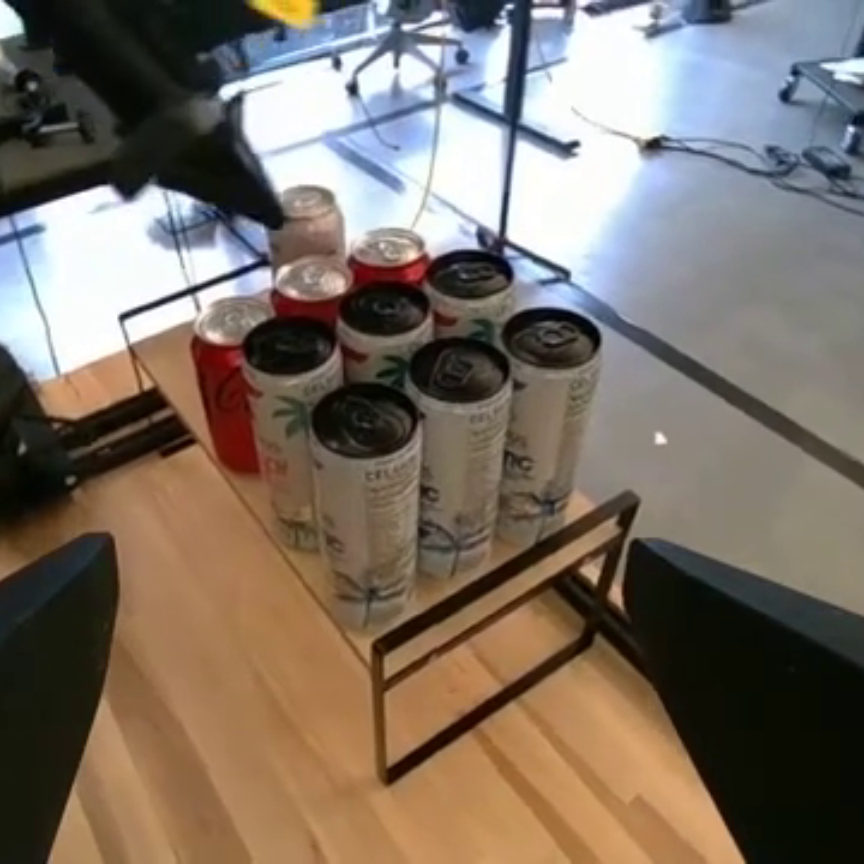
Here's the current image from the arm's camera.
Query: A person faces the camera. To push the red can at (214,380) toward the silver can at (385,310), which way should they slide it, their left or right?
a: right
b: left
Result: b
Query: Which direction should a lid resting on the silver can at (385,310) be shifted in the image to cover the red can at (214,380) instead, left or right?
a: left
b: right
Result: a
